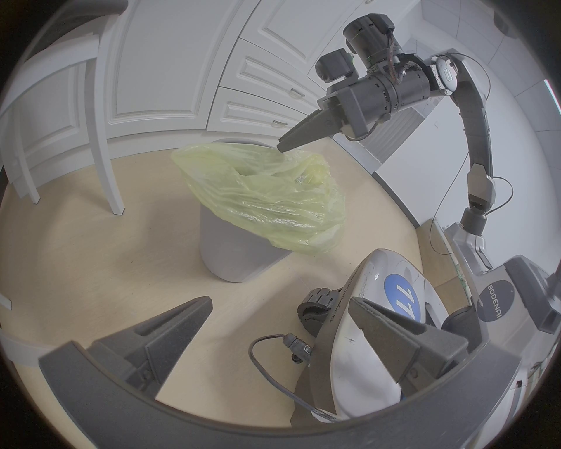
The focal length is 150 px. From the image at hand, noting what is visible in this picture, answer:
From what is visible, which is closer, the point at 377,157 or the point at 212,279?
the point at 212,279

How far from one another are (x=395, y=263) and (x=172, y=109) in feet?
2.46

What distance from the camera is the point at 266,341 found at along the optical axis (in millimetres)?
282

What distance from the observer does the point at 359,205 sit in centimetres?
103.7

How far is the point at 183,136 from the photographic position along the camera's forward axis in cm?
47.1

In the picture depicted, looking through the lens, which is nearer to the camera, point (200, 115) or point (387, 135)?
point (200, 115)

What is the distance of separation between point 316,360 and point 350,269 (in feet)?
1.58

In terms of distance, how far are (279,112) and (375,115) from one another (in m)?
0.69

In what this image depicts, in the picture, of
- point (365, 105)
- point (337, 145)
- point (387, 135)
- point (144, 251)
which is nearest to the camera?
point (365, 105)

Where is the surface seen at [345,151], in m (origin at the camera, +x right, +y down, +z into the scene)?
(1.040, -1.181, 2.185)

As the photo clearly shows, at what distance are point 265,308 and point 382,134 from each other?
6267 millimetres

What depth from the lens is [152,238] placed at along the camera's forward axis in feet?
0.95

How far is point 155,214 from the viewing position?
326mm

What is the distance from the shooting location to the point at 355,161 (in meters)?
2.10

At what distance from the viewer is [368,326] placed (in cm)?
6.8

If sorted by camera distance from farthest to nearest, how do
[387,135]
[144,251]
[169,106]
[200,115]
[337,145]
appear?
1. [387,135]
2. [337,145]
3. [200,115]
4. [169,106]
5. [144,251]

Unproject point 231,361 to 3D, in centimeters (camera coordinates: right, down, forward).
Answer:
(-9.8, 27.1, 22.9)

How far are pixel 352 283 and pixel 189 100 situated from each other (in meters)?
0.68

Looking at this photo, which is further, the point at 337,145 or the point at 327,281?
the point at 337,145

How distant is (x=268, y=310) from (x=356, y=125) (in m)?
0.38

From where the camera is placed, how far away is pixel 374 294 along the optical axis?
182 mm

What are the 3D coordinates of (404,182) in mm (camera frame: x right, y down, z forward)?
(1824, -621, 1806)

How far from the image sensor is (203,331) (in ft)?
0.79
